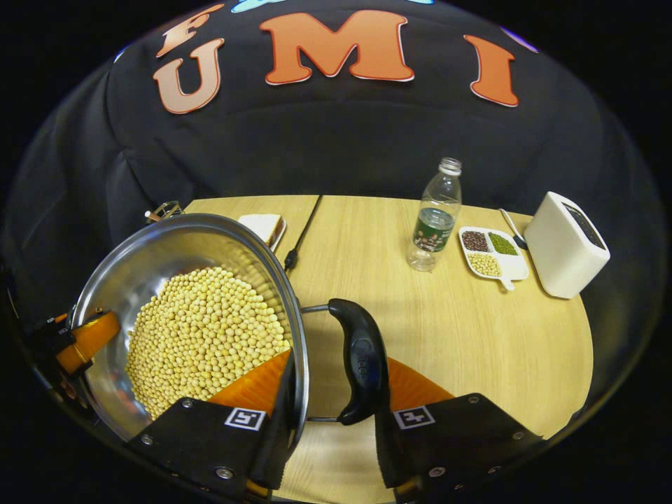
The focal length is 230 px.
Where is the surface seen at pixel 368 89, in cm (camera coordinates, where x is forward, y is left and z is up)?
(31.7, -6.6, 35.1)

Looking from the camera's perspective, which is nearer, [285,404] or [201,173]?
[285,404]

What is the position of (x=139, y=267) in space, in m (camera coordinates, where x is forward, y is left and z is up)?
(0.178, 0.219, -0.018)

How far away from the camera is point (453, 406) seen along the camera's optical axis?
0.061 meters

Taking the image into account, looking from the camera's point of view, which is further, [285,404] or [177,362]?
[177,362]

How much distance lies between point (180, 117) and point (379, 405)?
656 mm

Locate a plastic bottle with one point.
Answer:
(434, 217)

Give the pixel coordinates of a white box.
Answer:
(566, 244)

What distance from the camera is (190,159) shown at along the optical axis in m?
0.450

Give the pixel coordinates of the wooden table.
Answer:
[438, 328]

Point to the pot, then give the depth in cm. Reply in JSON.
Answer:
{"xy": [171, 244], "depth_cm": 18.4}

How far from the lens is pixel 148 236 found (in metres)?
0.170

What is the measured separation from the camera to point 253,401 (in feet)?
0.250

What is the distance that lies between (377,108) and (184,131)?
0.453 meters

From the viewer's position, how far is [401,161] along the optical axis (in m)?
0.433

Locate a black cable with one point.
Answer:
(291, 259)

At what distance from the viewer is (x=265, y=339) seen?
0.161 m

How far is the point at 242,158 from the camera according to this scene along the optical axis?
46.1 centimetres

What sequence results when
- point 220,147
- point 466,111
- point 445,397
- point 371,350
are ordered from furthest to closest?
1. point 220,147
2. point 466,111
3. point 371,350
4. point 445,397

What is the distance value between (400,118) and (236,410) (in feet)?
1.660

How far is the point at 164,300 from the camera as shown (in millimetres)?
188

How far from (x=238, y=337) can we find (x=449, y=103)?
0.526 m
